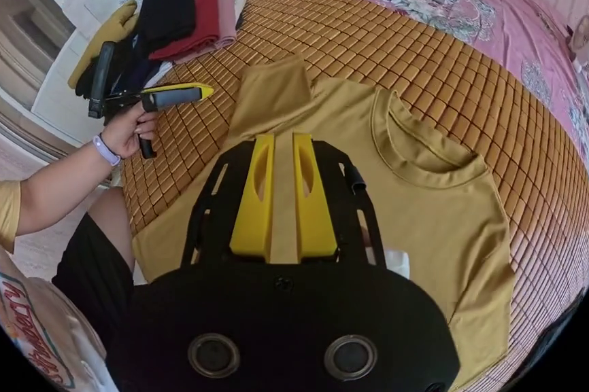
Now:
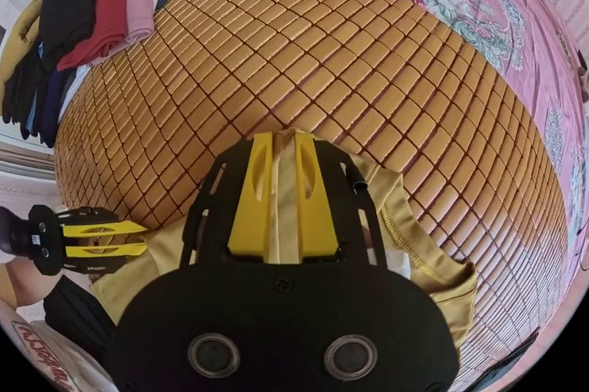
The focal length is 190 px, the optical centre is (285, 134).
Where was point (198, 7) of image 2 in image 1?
[267, 27]
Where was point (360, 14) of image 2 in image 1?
[367, 25]
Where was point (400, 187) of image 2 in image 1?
[401, 100]
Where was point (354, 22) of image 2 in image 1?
[364, 29]
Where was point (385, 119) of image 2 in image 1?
[386, 71]
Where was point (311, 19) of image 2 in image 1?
[339, 30]
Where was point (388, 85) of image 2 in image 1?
[386, 56]
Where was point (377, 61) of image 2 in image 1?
[379, 45]
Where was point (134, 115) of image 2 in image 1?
[224, 85]
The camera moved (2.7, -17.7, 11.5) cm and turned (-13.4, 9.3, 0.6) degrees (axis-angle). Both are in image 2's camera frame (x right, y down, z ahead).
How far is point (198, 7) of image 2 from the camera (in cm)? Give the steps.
Same point in image 1: (267, 27)
Lens distortion: too large to triangulate
Depth by eye ~ 27.5 cm
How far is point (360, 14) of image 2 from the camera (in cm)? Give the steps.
Same point in image 1: (367, 25)
Lens distortion: too large to triangulate
Depth by eye ~ 22.2 cm
